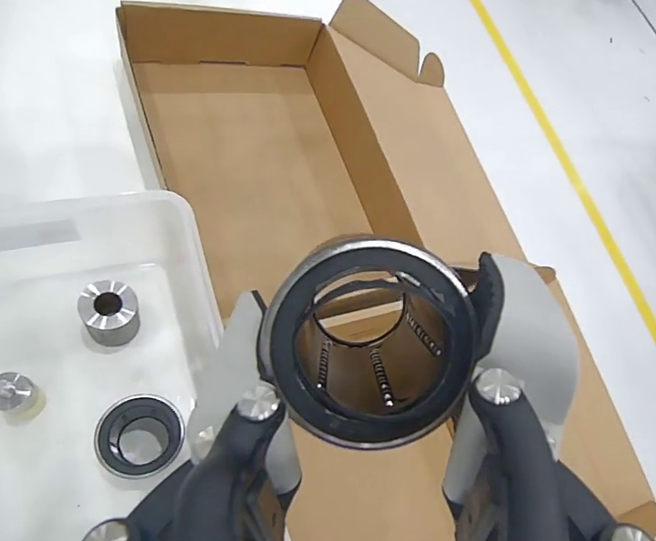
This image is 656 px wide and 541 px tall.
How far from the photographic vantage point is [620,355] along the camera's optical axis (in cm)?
151.4

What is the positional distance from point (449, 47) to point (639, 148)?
1.364 meters

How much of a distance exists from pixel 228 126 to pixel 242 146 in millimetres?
27

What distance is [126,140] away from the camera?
1.474 feet

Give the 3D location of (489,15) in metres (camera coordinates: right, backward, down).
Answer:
(0.802, -2.160, -1.304)

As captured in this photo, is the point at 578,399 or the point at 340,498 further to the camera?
the point at 578,399

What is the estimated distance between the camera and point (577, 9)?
2772mm

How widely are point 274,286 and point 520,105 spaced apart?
192.4 cm

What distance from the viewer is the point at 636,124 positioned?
242.6 cm

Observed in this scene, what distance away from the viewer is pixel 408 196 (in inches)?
17.85

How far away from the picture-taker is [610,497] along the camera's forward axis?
0.482m

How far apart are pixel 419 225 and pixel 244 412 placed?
0.375 m

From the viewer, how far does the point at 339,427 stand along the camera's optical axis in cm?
10.3

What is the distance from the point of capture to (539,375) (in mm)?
88

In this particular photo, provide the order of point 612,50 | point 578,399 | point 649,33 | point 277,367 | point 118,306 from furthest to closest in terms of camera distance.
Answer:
point 649,33, point 612,50, point 578,399, point 118,306, point 277,367

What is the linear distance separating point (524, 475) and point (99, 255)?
0.378 m

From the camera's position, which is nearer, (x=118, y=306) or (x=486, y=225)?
(x=118, y=306)

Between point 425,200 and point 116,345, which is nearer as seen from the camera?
point 116,345

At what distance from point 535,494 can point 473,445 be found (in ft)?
0.068

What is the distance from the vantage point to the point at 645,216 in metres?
2.019

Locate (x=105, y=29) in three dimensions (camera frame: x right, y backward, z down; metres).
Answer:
(-0.234, -0.494, -0.253)

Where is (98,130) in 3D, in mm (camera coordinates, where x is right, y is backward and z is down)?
(-217, -445, -131)

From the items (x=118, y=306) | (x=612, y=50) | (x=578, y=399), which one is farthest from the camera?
(x=612, y=50)
